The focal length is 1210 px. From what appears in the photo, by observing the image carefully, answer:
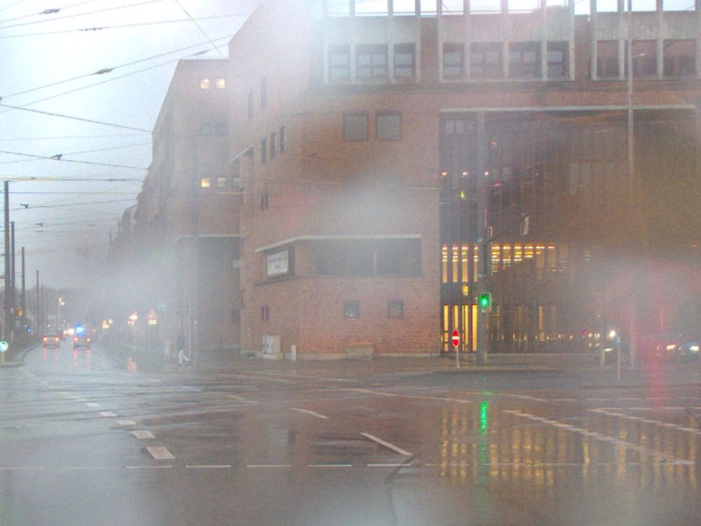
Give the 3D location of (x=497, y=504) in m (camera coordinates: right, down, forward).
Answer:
(1.31, 2.05, 10.72)

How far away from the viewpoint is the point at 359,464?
13.9 meters

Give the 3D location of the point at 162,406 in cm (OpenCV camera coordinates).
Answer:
(-1224, 890, 7832)

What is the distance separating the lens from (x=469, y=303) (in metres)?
66.3

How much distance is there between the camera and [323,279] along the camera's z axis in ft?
219

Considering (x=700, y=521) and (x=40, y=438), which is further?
(x=40, y=438)

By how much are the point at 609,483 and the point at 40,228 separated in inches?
1152

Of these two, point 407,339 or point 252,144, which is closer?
point 407,339

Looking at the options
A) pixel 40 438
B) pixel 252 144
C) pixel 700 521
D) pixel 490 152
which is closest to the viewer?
pixel 700 521

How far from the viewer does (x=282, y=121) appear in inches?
2805

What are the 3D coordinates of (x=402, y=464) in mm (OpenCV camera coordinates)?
(611, 2233, 14026)

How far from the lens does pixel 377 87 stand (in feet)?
224

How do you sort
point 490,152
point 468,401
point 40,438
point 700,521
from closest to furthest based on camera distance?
point 468,401
point 700,521
point 40,438
point 490,152

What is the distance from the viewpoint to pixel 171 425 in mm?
78081

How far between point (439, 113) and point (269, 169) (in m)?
12.6

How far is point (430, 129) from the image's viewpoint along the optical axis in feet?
220

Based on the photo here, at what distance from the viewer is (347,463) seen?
14.1 m

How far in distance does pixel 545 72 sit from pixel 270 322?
21.8m

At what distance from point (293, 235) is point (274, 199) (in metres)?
5.41

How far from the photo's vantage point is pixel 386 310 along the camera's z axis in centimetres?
6670

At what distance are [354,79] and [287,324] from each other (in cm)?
1388

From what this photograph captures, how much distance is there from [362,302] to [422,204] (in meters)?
6.08

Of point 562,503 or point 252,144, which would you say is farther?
point 252,144
